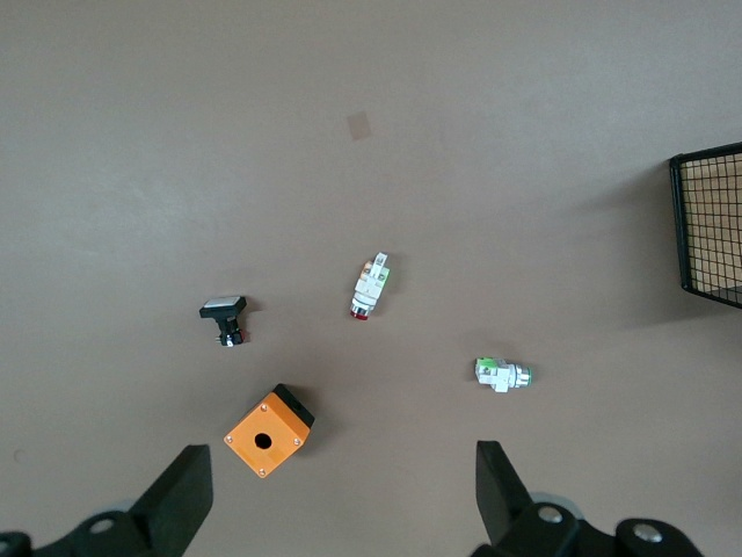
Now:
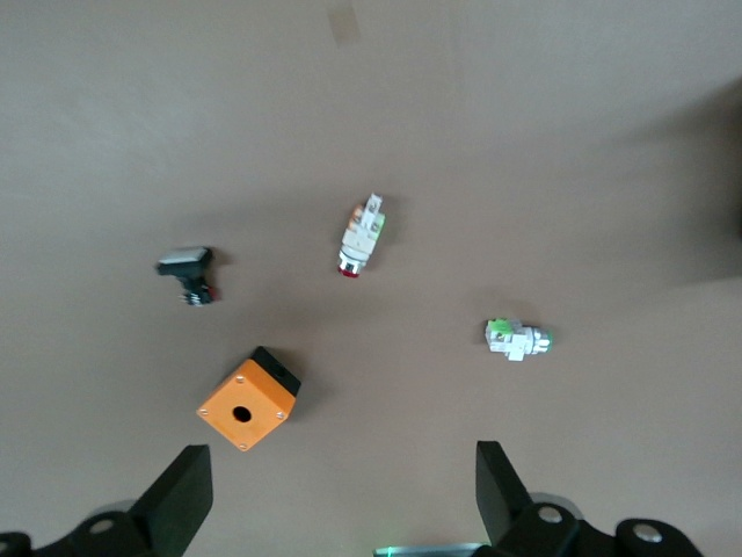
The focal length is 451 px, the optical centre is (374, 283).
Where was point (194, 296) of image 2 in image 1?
[228, 337]
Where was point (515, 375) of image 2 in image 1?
[501, 406]
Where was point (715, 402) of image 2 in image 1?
[682, 434]
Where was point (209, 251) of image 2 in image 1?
[243, 298]
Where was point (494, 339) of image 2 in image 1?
[482, 373]
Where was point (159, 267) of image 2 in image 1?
[201, 310]
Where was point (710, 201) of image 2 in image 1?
[650, 257]
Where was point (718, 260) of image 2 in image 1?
[664, 306]
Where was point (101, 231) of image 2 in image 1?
[155, 282]
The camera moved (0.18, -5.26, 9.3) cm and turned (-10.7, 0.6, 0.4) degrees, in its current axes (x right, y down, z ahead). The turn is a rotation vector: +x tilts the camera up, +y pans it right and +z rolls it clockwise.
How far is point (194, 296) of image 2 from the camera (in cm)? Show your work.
Match in image 1: (228, 337)
Lens distortion: small
With the camera's turn undone = (228, 337) rotated by (10.7, -0.6, -0.4) degrees = (224, 254)
Parallax in y = 254 - 296 = -42 px
Pixels from centre = 254 - 283 = -29 px
Depth = (focal length * move down - pixels from centre * move ahead) / parallax = (451 * (-5.26) - (-29) * 9.3) / (-42) = (-2372.26 - (-269.7)) / (-42) = -2102.56 / (-42) = 50.1 cm
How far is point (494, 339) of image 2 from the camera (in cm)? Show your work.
Match in image 1: (482, 373)
Lens distortion: small
With the camera's turn undone = (482, 373) rotated by (10.7, -0.6, -0.4) degrees = (475, 287)
Parallax in y = 287 - 339 = -52 px
Pixels from centre = 287 - 283 = 4 px
Depth = (focal length * move down - pixels from centre * move ahead) / parallax = (451 * (-5.26) - 4 * 9.3) / (-52) = (-2372.26 - 37.2) / (-52) = -2409.46 / (-52) = 46.3 cm
